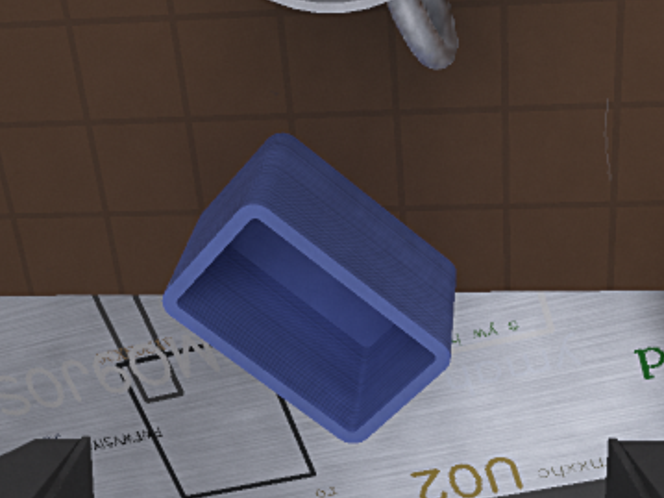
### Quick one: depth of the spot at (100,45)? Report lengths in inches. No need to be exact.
18in

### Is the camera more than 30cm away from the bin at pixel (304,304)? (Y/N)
Y

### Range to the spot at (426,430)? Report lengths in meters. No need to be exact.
0.54m

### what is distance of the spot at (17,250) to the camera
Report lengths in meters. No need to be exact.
0.52m

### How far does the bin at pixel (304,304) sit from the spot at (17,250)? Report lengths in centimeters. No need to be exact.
13cm

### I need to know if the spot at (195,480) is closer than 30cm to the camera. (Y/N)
N

